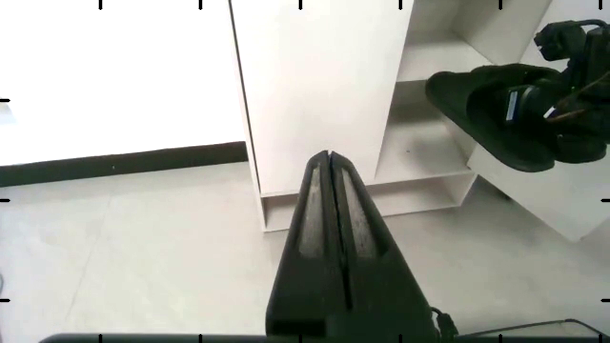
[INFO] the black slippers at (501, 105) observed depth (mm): 293
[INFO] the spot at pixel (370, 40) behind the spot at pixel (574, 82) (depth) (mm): 87
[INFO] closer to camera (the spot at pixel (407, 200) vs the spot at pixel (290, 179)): spot at pixel (290, 179)
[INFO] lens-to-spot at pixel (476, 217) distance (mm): 602
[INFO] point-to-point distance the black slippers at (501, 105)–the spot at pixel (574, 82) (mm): 53
